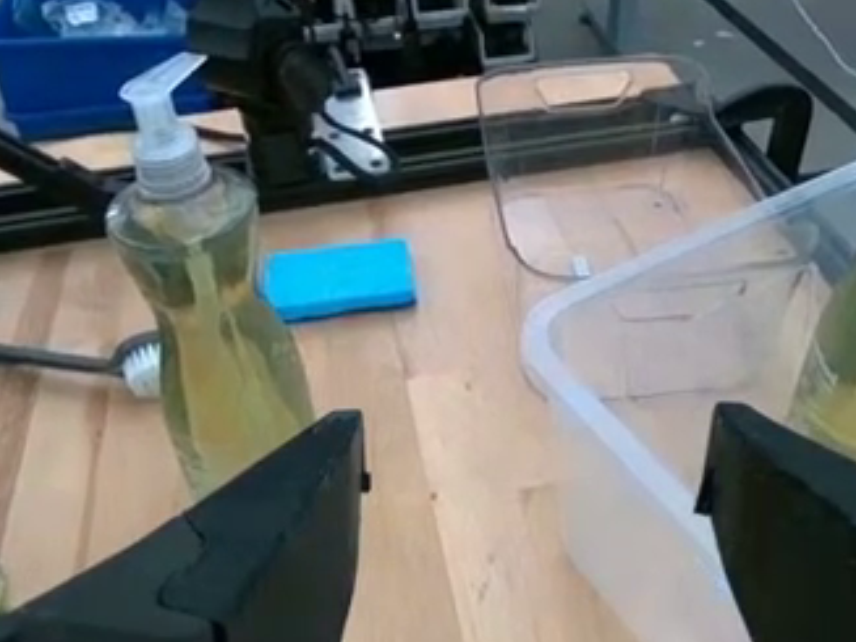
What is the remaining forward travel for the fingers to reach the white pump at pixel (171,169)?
23.0 cm

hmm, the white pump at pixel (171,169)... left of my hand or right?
left

